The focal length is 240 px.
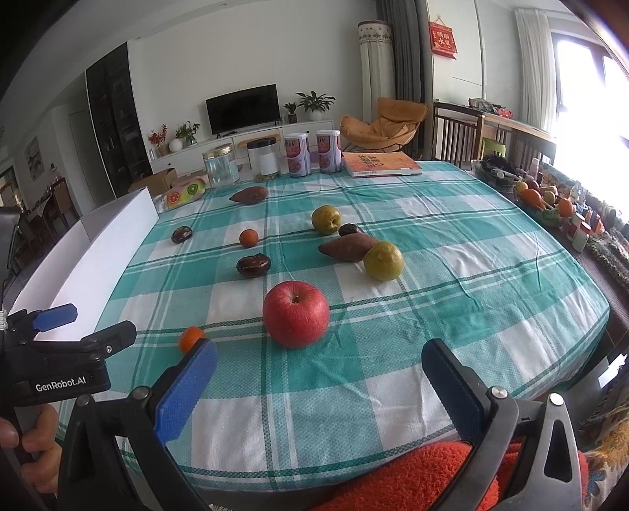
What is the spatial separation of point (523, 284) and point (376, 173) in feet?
1.48

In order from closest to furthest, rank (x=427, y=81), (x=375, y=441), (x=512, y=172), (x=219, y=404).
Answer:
(x=375, y=441)
(x=219, y=404)
(x=512, y=172)
(x=427, y=81)

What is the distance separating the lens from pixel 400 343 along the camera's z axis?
0.24 metres

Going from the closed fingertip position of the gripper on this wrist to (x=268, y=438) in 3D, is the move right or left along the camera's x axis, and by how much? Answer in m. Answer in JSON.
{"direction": "left", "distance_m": 0.045}

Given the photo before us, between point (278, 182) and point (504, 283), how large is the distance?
0.57 metres

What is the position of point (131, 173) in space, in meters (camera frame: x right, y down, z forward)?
(-2.548, -1.324, 2.371)

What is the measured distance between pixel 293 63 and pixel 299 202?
2.79 m

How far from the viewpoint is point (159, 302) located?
0.31 m

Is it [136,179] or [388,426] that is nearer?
[388,426]

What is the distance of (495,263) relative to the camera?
31.4 centimetres

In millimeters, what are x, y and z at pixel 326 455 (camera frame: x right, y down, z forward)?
(7, 156, 160)

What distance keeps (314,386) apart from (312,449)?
6.3 centimetres

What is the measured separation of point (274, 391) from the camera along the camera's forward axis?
208 mm

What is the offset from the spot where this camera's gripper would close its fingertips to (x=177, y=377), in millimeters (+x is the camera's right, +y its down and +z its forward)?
(-55, 5, -55)

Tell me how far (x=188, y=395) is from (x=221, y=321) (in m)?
0.21

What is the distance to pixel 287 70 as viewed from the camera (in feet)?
6.94

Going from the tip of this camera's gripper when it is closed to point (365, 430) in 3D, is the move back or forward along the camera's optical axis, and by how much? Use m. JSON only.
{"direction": "forward", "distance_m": 0.046}

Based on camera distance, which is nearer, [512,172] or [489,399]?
[489,399]

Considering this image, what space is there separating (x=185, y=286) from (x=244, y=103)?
2.87 m

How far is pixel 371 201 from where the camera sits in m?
0.49

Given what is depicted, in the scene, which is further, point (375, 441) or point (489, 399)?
point (375, 441)

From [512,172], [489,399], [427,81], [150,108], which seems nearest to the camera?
[489,399]

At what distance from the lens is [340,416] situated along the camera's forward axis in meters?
0.19

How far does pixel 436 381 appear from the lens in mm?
91

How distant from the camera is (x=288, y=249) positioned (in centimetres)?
38.2

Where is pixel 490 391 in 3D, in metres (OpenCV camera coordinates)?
(0.062, 0.043, 0.063)

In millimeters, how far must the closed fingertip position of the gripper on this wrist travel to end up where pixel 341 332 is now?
134
